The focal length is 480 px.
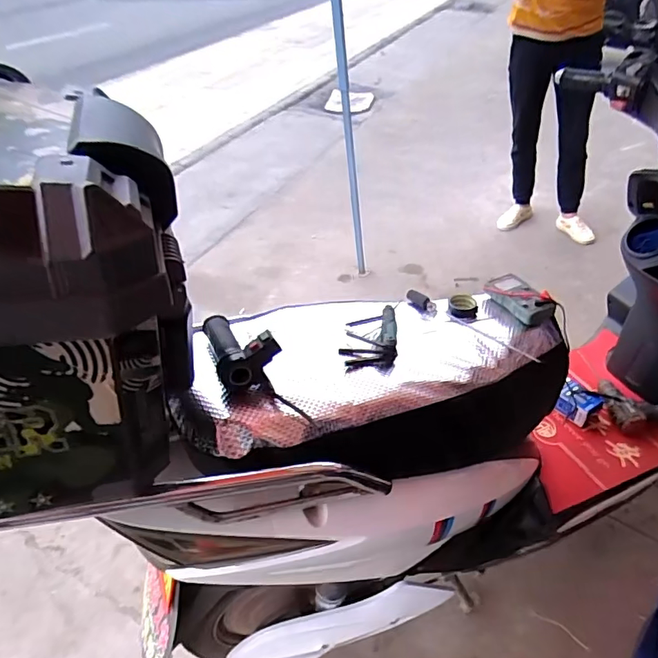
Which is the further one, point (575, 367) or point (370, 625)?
point (575, 367)

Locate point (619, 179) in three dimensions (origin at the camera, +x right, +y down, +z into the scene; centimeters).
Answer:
(135.9, -68.1, 219.0)

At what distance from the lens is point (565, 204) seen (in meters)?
2.180

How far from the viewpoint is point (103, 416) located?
1.237 feet

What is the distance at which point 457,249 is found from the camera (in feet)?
7.569

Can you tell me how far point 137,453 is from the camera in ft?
1.342

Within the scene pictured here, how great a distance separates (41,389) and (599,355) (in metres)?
1.216

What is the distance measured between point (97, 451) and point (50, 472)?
0.037 metres

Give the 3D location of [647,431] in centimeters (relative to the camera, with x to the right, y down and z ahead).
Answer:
(70.6, 23.0, 97.6)

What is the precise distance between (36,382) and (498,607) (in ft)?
3.756

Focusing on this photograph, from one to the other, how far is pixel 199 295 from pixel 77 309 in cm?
184.6

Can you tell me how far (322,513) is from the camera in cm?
58.4

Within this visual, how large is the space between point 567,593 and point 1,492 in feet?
3.877

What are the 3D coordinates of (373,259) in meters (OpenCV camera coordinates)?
(0.214, -0.298, 2.235)

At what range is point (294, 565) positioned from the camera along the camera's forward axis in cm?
60.7

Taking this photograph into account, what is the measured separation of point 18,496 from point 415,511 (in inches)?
17.51

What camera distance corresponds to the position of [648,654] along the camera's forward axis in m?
0.347

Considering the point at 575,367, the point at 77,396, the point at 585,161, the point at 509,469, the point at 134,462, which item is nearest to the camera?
the point at 77,396

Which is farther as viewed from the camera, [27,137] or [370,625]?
[370,625]

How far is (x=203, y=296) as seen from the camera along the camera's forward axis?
2.139m

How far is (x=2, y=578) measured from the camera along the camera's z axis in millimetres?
1179

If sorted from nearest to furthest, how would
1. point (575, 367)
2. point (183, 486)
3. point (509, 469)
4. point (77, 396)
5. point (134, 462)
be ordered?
1. point (77, 396)
2. point (134, 462)
3. point (183, 486)
4. point (509, 469)
5. point (575, 367)

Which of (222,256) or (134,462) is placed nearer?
(134,462)
